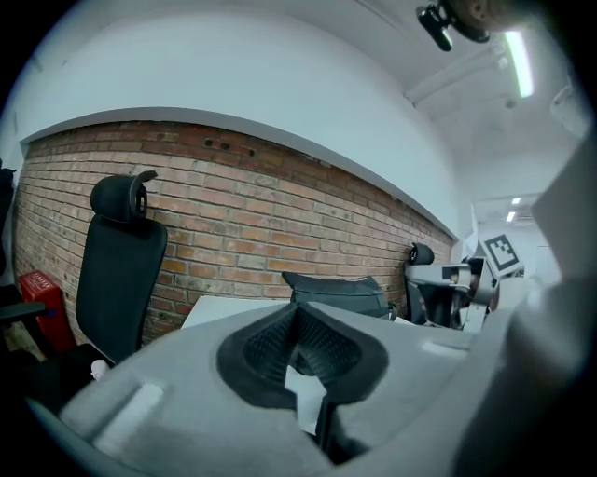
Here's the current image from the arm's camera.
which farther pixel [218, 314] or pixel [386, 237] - pixel [386, 237]
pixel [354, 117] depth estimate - 0.57 m
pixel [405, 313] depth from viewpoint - 1.04 m
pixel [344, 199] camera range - 0.73 m
